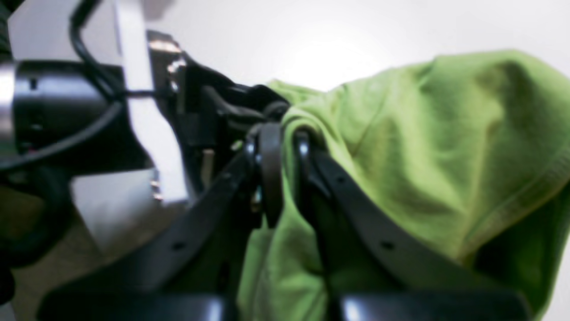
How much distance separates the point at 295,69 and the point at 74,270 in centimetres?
132.6

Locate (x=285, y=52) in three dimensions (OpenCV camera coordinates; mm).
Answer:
(0, -103, 233)

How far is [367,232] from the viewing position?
0.200 feet

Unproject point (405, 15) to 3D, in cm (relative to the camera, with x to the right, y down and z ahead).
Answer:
(11.3, -13.6, 22.8)

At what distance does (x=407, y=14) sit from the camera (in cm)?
22.8

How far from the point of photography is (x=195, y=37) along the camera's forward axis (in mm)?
253

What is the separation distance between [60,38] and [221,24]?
0.753 ft

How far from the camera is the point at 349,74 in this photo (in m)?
0.217

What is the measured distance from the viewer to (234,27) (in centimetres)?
25.0

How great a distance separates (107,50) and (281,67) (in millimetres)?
217

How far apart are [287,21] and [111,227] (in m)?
0.253

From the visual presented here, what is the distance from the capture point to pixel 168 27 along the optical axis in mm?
263

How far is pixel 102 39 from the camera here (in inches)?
11.45

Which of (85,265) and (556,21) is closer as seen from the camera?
(556,21)

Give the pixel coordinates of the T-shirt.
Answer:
[423,165]

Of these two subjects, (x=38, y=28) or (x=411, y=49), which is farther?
(x=38, y=28)

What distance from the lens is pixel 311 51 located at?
229 mm

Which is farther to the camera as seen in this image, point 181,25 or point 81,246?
point 81,246
